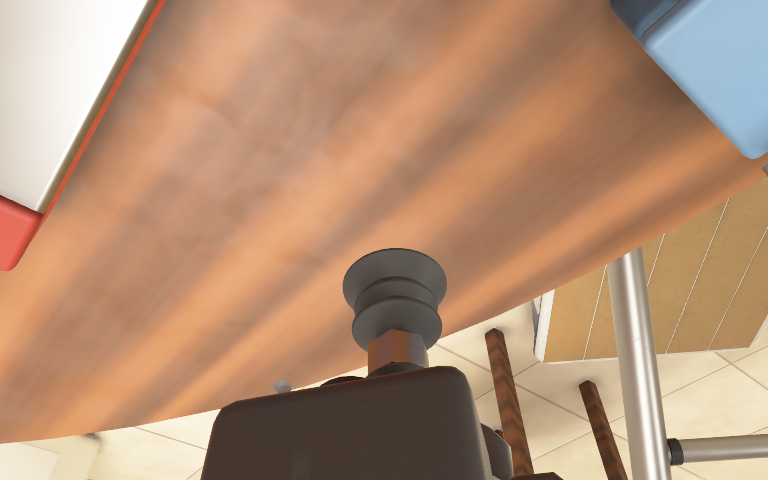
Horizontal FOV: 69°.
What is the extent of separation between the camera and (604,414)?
5.186 ft

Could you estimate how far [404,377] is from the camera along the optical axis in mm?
65

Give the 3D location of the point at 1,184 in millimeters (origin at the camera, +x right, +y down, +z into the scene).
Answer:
(-117, -17, 173)

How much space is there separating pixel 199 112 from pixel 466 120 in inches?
3.71

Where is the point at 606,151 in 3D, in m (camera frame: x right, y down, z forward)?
(0.084, -0.033, 0.213)

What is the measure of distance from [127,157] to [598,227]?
0.624ft

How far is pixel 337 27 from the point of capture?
0.18 m

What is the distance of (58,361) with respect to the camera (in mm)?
295

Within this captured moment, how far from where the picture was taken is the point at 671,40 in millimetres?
146

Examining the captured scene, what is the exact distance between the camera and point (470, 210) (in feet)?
0.76

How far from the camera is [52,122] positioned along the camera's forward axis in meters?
0.16

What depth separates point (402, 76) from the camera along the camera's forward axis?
190 millimetres

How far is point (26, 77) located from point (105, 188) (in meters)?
0.07

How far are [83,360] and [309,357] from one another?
0.387 ft

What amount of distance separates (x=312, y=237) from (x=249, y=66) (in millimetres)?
78

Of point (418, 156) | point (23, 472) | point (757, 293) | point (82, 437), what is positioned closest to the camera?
point (418, 156)

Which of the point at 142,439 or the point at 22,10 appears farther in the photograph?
the point at 142,439

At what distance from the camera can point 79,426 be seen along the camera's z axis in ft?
1.12

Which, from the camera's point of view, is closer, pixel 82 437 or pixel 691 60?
pixel 691 60

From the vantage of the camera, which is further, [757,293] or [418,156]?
[757,293]

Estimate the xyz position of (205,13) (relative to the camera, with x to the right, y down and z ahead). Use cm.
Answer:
(-5.5, -7.0, 17.4)

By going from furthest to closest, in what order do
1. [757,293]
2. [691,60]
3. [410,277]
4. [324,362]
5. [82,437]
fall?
[82,437]
[757,293]
[324,362]
[691,60]
[410,277]

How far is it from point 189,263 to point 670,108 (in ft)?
0.66
